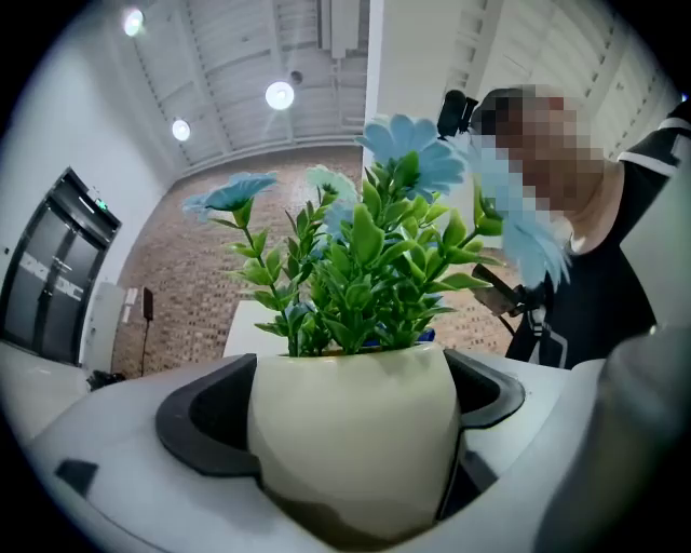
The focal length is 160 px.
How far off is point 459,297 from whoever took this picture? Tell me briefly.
About 169cm.
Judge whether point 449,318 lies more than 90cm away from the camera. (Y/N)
Y
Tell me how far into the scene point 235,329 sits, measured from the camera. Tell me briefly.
Close to 140cm.
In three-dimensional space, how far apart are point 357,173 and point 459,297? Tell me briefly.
Close to 266cm.
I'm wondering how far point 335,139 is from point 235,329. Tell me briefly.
Close to 461cm.
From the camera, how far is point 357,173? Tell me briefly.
Approximately 276cm.
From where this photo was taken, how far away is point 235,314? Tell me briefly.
It's 149cm away.
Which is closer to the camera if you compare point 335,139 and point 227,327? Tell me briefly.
Point 227,327.
